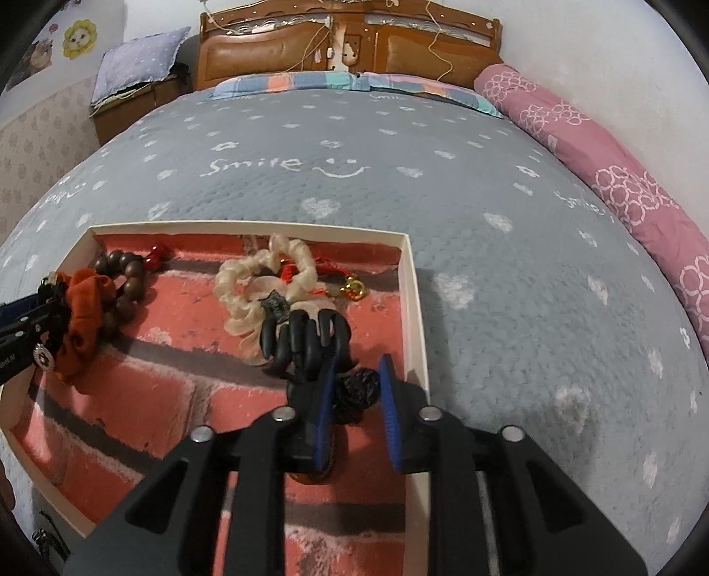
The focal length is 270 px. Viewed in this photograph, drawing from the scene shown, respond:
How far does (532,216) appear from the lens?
0.310 meters

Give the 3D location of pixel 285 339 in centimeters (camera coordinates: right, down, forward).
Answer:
(-3.1, 2.2, 11.8)

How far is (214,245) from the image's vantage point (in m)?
0.203

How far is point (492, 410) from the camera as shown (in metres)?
0.145

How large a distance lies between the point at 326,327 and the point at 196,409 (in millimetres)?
95

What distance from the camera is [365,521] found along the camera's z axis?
0.100 metres

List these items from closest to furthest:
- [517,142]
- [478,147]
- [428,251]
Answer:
1. [428,251]
2. [478,147]
3. [517,142]

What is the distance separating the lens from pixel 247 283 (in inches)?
6.77

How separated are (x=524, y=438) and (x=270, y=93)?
1179 mm

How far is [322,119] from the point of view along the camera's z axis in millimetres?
533

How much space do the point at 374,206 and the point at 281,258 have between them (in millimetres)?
141

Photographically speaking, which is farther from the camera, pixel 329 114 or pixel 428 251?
pixel 329 114

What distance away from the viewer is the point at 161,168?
354 mm

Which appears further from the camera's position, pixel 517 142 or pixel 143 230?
pixel 517 142

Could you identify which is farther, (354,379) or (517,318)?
(517,318)

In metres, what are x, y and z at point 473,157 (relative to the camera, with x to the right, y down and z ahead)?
(0.226, -0.256, 0.444)

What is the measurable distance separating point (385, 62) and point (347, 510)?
165.4 cm

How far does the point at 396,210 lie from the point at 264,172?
187mm

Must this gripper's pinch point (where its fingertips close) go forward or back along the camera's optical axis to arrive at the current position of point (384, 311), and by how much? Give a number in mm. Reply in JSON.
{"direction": "forward", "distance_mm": 57}

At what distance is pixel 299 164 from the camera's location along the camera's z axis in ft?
1.140

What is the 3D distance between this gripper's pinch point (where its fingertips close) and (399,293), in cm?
8.2

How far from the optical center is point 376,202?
0.946ft

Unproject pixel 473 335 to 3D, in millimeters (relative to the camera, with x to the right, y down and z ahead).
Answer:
(85, 32, 182)

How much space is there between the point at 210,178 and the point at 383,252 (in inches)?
10.94

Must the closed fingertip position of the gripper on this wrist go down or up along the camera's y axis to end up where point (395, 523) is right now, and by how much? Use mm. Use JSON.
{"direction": "down", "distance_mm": 81}

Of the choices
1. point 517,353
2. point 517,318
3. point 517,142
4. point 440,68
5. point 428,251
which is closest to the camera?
point 517,353

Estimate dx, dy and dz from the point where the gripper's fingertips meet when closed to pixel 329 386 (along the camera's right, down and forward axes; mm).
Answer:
(-10, -2, -35)
